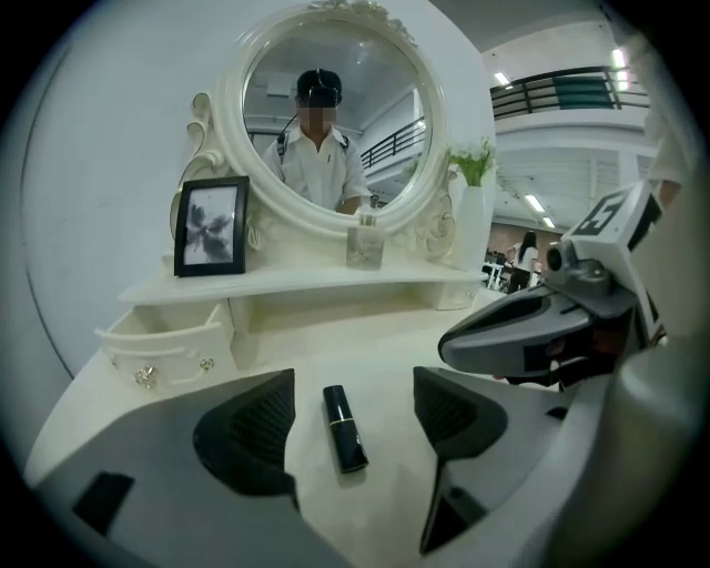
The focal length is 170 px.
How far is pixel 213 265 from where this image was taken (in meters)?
0.201

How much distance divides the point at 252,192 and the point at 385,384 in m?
0.347

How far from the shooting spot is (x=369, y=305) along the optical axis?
366mm

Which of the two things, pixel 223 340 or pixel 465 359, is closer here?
pixel 465 359

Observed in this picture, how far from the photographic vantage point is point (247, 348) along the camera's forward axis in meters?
0.203

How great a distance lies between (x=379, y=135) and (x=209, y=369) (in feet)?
18.644

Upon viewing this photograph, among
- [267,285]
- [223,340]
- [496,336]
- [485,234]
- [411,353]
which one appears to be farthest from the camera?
[485,234]

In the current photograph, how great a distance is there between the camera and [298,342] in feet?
0.766

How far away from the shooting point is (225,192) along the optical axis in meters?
0.201

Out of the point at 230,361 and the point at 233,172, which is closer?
the point at 230,361

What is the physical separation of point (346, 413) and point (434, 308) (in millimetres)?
324

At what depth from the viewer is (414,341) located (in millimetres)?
259

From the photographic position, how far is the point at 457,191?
37.4cm

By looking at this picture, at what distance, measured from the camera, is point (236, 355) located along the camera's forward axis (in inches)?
7.35

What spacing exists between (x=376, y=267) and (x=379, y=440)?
246 mm

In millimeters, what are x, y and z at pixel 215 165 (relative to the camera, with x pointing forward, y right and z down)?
(193, -230, -201)

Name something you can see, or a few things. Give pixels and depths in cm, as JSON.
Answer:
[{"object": "lipstick", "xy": [345, 426], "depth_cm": 11.1}]

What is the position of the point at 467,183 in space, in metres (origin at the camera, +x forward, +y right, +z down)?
(0.335, 0.285, -0.259)
